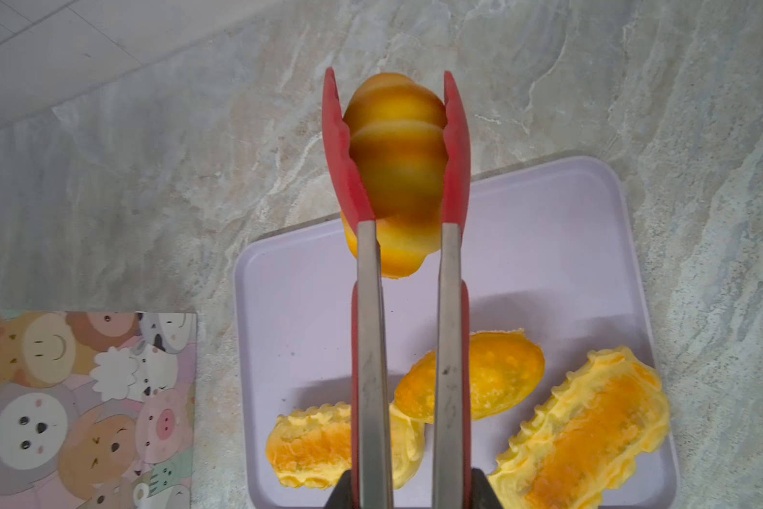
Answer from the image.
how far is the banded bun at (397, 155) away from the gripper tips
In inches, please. Roughly 4.2 inches.
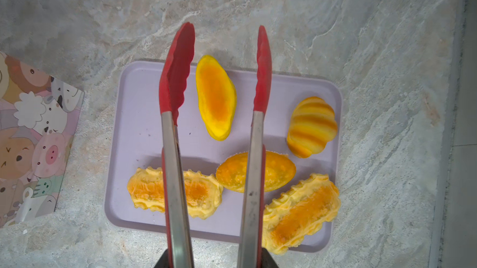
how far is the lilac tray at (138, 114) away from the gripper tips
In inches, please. Roughly 11.4 inches.
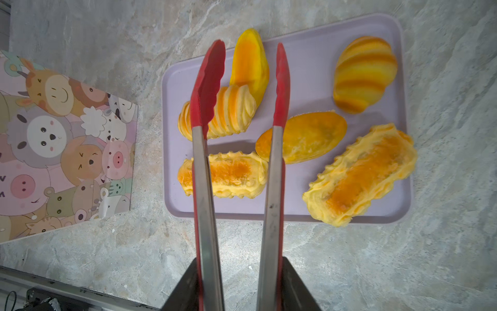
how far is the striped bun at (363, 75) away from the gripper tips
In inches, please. Roughly 9.8 inches.
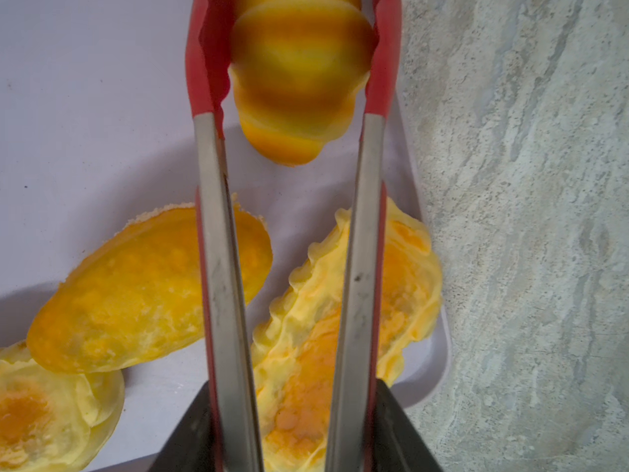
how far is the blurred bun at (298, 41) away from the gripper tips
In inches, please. Roughly 4.5 inches.
